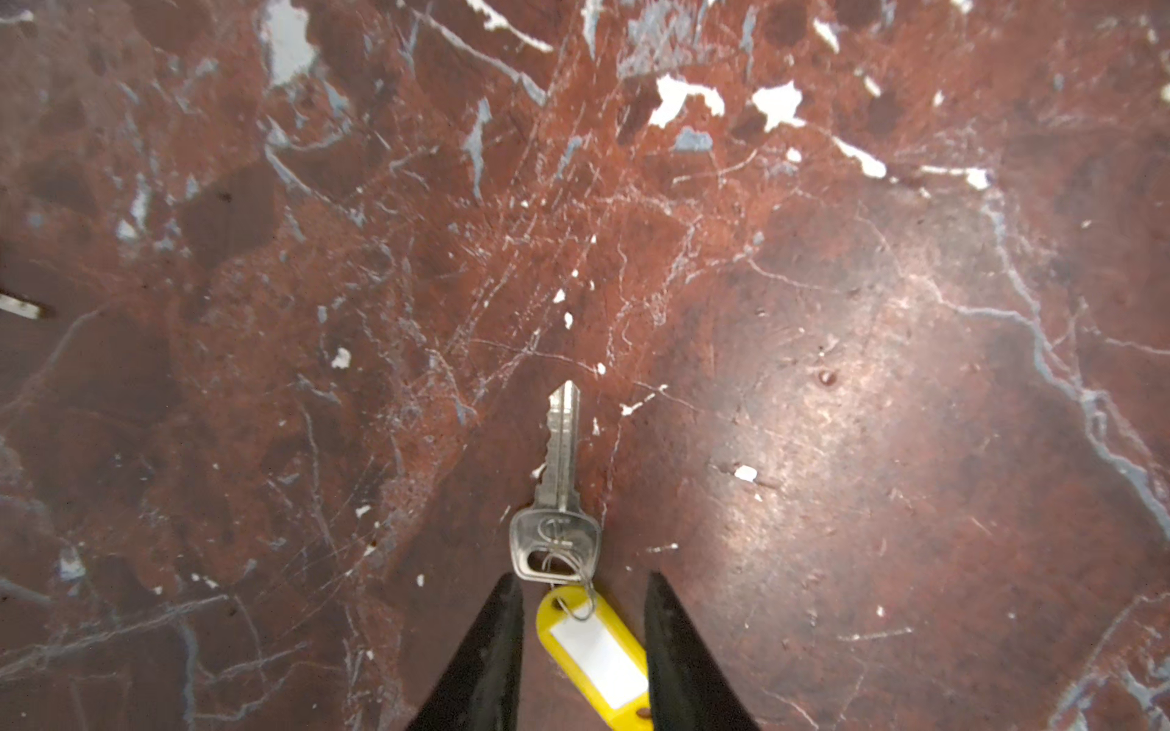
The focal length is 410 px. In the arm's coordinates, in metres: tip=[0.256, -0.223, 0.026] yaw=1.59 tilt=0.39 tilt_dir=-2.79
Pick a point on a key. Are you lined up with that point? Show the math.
Key: at (560, 469)
Going straight down, the gripper lands at: (589, 554)
Offset right in the picture ≈ -0.008 m
Offset up in the picture ≈ 0.022 m
Picture right, in the arm's axes = (cos(yaw), sin(yaw)) = (cos(1.59), sin(1.59)) = (-0.019, 1.000)
Picture up, in the arm's axes = (-sin(yaw), cos(yaw)) = (-1.000, -0.019)
Move = offset right × picture right + offset up × picture up = -0.008 × (-0.019, 1.000) + 0.022 × (-1.000, -0.019) = (-0.022, -0.008) m
Target = tip + move = (0.256, -0.223) + (-0.022, -0.008) = (0.234, -0.231) m
Distance to move = √((-0.022)² + (-0.008)²) = 0.023 m
Lined up (within 0.02 m)? 0.023 ≥ 0.02, so no
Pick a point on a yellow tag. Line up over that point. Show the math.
Yellow tag: at (593, 654)
Going straight down, the gripper lands at: (589, 554)
Offset right in the picture ≈ 0.000 m
Offset up in the picture ≈ -0.028 m
Picture right, in the arm's axes = (cos(yaw), sin(yaw)) = (cos(1.59), sin(1.59)) = (-0.019, 1.000)
Picture up, in the arm's axes = (-sin(yaw), cos(yaw)) = (-1.000, -0.019)
Move = offset right × picture right + offset up × picture up = 0.000 × (-0.019, 1.000) + (-0.028) × (-1.000, -0.019) = (0.028, 0.001) m
Target = tip + move = (0.256, -0.223) + (0.028, 0.001) = (0.284, -0.222) m
Distance to move = √(0.028² + 0.001²) = 0.028 m
Lined up before moving (within 0.02 m)? 0.028 ≥ 0.02, so no
